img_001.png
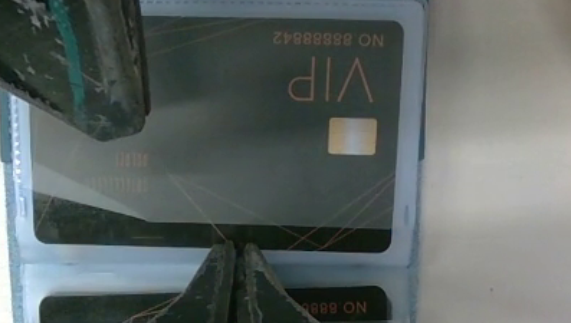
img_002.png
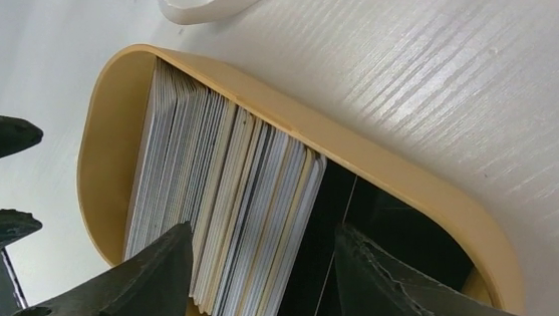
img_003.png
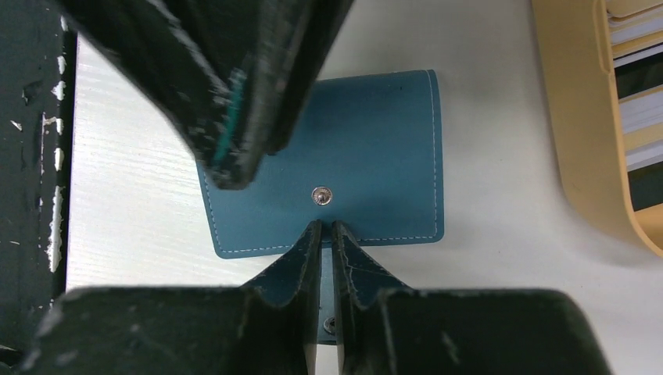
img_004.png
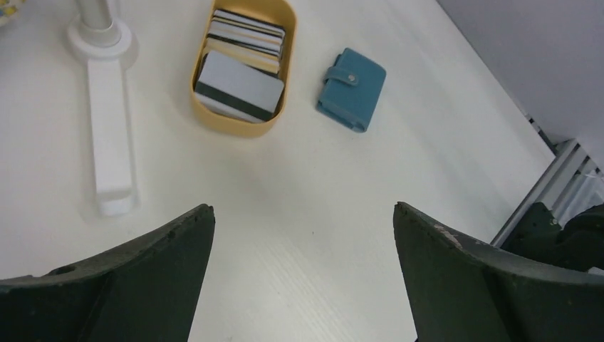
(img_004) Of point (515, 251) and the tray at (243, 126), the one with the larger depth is point (515, 251).
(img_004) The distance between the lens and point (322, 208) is three hundred sixty-four millimetres.
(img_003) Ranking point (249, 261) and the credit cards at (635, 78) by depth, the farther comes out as point (249, 261).
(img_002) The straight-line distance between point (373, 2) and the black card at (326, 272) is one hundred five millimetres.
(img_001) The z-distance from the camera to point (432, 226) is one hundred sixty millimetres.
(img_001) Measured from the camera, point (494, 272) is one hundred sixty-two millimetres away.
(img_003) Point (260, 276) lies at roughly eighty-six millimetres from the camera.
